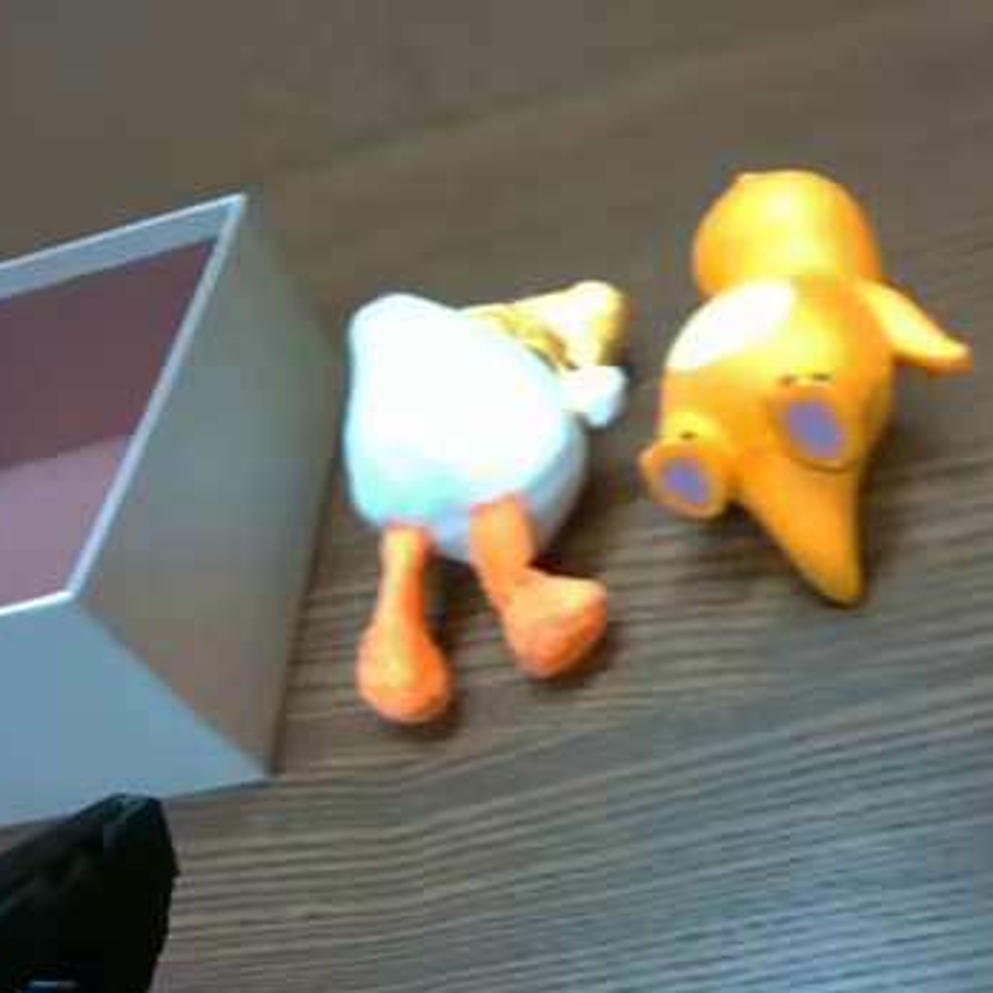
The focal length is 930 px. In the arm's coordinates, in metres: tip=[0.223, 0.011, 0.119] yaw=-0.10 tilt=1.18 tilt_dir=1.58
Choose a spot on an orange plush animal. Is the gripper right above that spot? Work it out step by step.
Orange plush animal: at (788, 347)
Where the gripper would land: below the image
Offset right in the image: about 0.033 m
Offset up in the image: about 0.154 m
Image right, in the arm's axes = (cos(yaw), sin(yaw)) = (cos(-0.10), sin(-0.10)) = (0.995, -0.100)
Image up, in the arm's axes = (-sin(yaw), cos(yaw)) = (0.100, 0.995)
Move = offset right * image right + offset up * image up = 0.033 * (0.995, -0.100) + 0.154 * (0.100, 0.995) = (0.048, 0.150) m
Goal = tip + move = (0.223, 0.011) + (0.048, 0.150) = (0.271, 0.161) m
Length of the move = sqrt(0.048^2 + 0.150^2) = 0.157 m
Lined up (within 0.02 m)? 0.157 >= 0.02, so no
